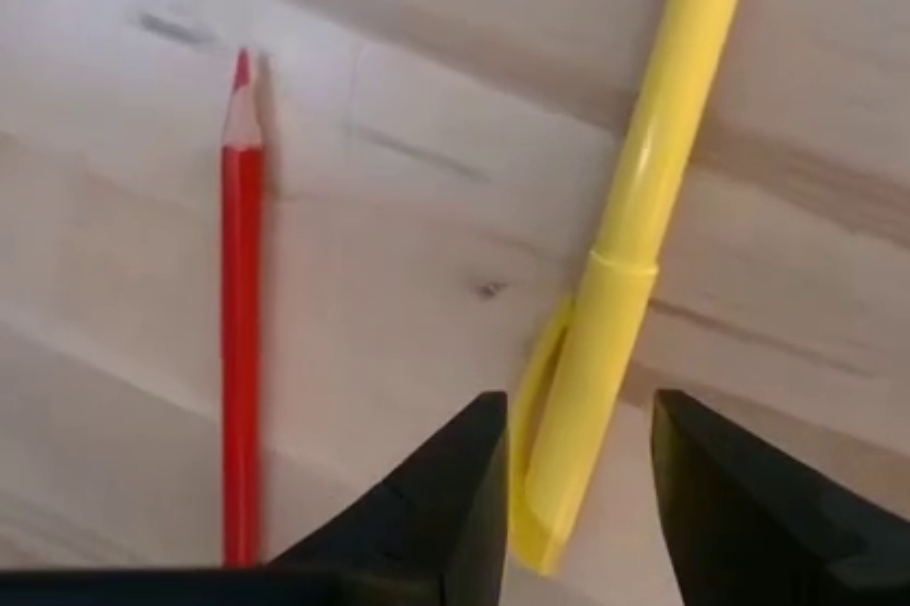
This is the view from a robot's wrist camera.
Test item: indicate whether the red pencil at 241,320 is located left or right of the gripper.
Left!
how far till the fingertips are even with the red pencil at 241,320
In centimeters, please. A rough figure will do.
Something like 3 centimeters.
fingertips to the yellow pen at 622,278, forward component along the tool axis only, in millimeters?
I'd say 14 millimeters.
